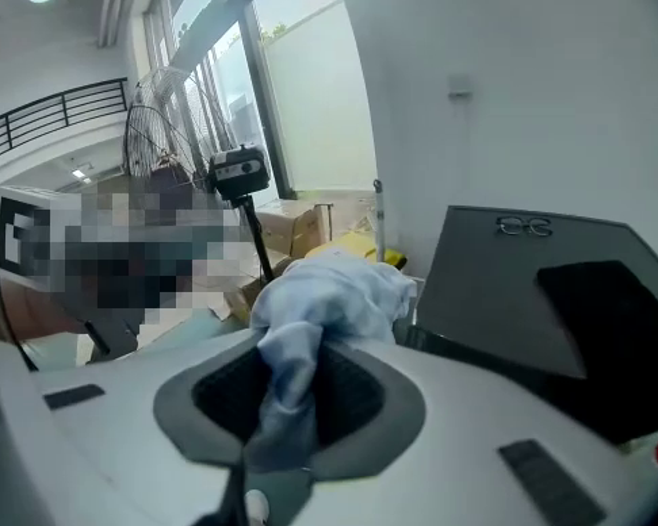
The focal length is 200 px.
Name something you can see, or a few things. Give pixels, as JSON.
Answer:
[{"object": "cloth", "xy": [335, 292]}]

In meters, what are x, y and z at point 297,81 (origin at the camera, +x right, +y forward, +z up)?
(-0.174, 1.054, 1.241)

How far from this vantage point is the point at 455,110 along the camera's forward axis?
22.80 inches

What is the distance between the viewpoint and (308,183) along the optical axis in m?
1.521

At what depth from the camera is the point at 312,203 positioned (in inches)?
52.48

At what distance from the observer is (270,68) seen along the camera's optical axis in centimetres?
106.0

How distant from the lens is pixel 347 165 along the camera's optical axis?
49.91 inches

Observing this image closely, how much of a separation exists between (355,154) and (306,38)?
86.8 centimetres

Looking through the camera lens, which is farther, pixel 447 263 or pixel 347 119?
pixel 347 119

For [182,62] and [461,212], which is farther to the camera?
[182,62]

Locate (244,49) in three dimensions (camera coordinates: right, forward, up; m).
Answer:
(-0.607, 0.980, 1.689)

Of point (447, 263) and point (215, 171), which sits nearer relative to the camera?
point (447, 263)

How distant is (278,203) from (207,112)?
4.864ft

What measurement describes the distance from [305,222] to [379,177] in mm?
535

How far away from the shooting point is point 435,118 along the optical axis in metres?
0.631

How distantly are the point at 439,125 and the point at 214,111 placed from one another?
208.2 cm

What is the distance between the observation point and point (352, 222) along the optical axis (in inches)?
58.83

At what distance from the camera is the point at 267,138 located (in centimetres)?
140.8
